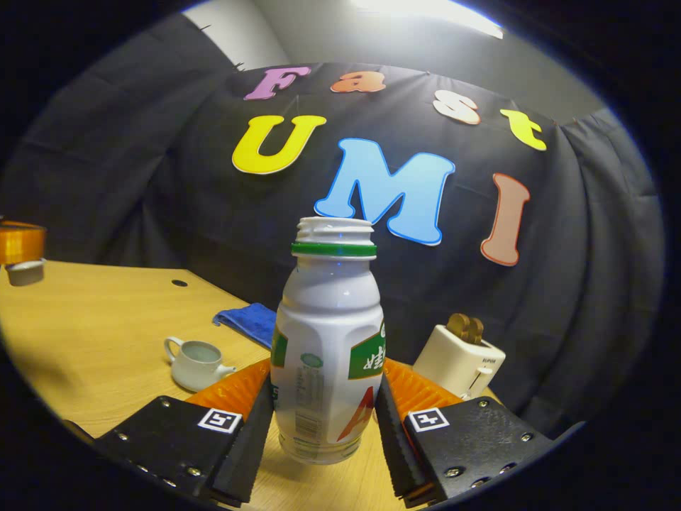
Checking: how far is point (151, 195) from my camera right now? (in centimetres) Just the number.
70.3
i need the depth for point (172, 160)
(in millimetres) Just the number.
735
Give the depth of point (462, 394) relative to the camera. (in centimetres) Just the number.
32.7
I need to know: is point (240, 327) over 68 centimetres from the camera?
No.
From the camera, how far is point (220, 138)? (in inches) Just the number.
28.7
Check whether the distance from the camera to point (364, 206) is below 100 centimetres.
Yes.
